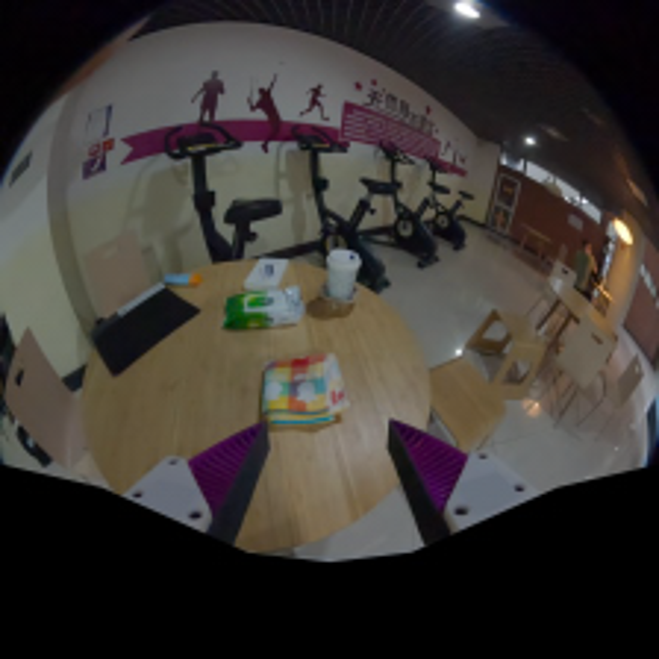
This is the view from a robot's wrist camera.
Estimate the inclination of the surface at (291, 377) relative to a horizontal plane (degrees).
12 degrees

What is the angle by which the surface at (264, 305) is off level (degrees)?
5 degrees

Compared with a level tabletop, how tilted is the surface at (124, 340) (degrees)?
5 degrees

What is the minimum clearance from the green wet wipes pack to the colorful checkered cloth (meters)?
0.157 metres

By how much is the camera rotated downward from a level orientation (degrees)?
40 degrees

